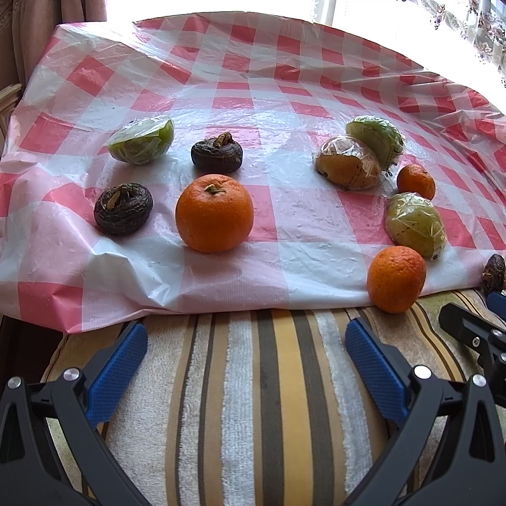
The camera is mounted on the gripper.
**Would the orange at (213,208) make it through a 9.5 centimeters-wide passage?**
yep

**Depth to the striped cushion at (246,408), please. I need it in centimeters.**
roughly 8.5 centimeters

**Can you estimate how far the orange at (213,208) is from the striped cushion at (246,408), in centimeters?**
roughly 9.3 centimeters

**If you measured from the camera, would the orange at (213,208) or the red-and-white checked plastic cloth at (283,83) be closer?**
the orange

